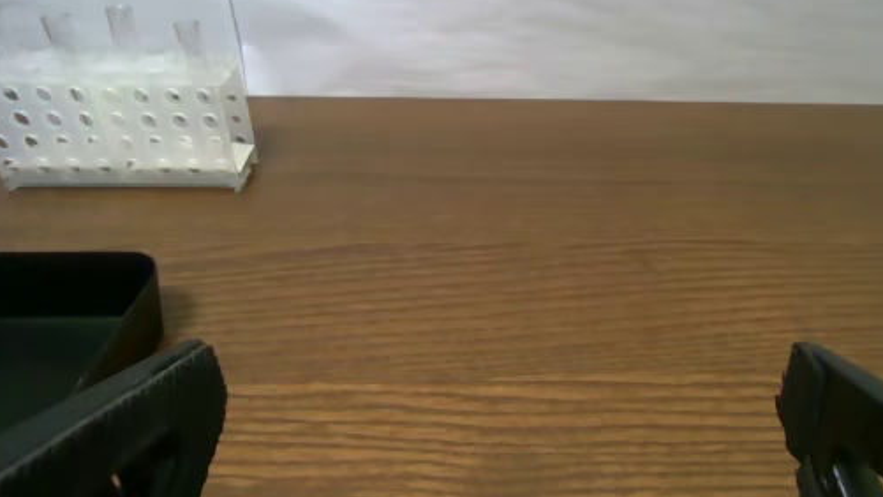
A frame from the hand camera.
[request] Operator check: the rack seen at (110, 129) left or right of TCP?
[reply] left
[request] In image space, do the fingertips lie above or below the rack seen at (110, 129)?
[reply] below
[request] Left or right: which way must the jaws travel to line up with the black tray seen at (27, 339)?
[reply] left
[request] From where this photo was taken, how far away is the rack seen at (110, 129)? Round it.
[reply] 17 inches
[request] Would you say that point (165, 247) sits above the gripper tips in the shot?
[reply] yes
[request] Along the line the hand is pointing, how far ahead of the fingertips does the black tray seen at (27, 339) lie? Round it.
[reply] 5 inches
